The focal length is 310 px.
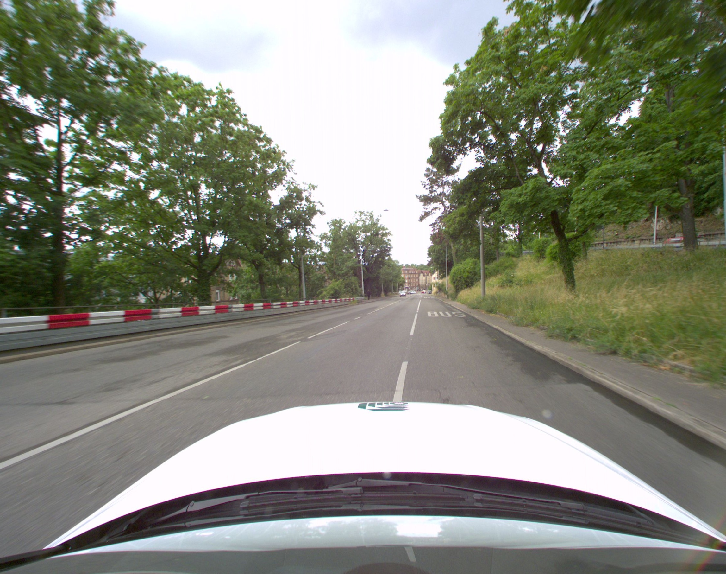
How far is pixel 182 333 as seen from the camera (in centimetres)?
1084

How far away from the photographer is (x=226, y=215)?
53.6 feet

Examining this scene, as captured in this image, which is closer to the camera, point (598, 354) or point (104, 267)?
point (598, 354)

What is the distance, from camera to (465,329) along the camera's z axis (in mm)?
11829

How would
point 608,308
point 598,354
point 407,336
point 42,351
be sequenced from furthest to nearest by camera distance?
point 407,336
point 42,351
point 608,308
point 598,354

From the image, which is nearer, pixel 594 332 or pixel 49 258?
pixel 594 332

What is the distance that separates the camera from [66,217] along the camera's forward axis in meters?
11.6

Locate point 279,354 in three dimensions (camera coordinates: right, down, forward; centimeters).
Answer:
(-193, 158, 734)

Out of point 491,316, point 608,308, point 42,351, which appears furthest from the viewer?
point 491,316

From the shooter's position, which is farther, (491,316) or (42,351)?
(491,316)

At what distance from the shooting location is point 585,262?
86.6ft

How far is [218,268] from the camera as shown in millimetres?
18938

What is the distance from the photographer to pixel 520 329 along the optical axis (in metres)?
10.7

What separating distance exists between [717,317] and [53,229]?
16.5 meters

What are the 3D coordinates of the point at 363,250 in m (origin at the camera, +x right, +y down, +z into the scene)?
(0.23, -7.90, 66.97)

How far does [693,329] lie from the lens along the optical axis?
17.1 ft

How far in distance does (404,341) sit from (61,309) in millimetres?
12371

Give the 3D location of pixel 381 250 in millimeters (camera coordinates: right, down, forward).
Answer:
(3933, -7461, 63485)

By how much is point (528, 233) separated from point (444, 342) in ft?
43.6

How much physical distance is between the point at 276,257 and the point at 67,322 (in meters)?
19.6

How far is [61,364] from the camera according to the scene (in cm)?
635

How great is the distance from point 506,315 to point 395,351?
31.1 feet

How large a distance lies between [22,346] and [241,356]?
186 inches
